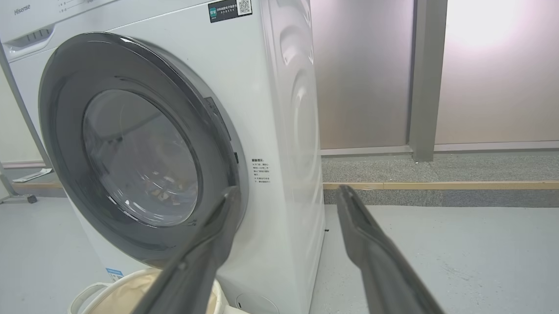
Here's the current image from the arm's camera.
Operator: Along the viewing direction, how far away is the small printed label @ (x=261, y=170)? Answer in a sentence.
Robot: The camera sees the small printed label @ (x=261, y=170) at a depth of 43.4 cm.
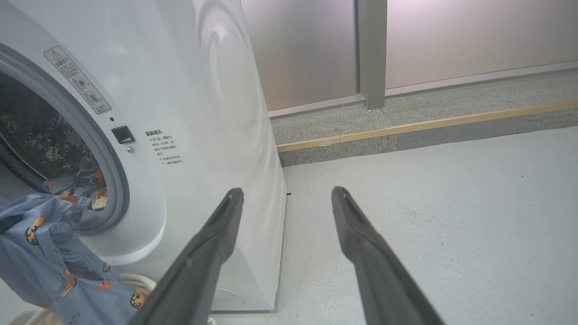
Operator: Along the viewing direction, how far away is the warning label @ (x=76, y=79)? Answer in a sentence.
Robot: The camera sees the warning label @ (x=76, y=79) at a depth of 24.9 cm.
